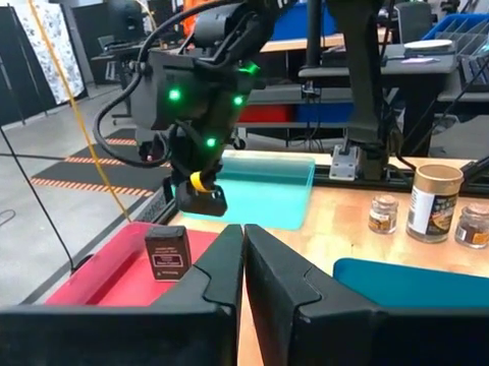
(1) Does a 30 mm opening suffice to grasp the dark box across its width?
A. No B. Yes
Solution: A. No
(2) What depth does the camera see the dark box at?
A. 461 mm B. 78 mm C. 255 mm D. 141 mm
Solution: A. 461 mm
